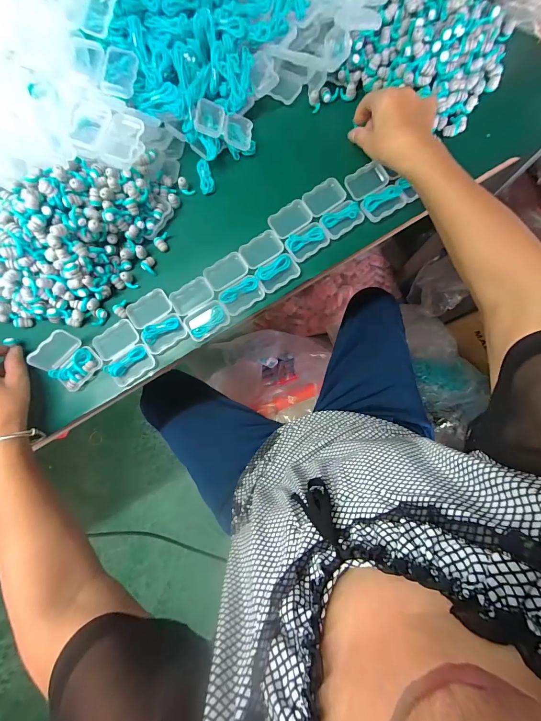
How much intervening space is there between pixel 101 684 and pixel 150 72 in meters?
0.62

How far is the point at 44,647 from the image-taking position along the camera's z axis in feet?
0.84

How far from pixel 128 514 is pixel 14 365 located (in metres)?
0.93

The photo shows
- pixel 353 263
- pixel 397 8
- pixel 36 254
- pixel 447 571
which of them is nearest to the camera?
pixel 447 571

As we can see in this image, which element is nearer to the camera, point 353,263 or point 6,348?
point 6,348

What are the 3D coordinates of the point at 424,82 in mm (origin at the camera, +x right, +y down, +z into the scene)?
(209, -379, 415)

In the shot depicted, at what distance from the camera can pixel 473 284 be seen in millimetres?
322

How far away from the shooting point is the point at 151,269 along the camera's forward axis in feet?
1.35

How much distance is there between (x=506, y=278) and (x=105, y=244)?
45.8cm

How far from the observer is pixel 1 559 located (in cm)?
29.2

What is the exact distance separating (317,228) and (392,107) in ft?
0.49

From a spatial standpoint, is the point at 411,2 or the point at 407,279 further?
the point at 407,279

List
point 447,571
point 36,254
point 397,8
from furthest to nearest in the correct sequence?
point 397,8 → point 36,254 → point 447,571

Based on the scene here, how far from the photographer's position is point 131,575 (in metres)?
1.10

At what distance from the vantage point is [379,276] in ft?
3.56

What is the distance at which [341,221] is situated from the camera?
0.41 meters

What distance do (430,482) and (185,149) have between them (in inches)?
20.28

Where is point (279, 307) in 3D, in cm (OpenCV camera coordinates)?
(3.2, -18.2, 103.7)

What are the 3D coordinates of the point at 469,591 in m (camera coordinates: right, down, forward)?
(0.113, 0.132, 0.174)

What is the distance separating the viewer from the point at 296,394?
0.65 metres

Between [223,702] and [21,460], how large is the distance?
0.30 meters

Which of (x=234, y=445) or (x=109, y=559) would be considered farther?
(x=109, y=559)

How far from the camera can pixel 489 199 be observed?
31.2 cm
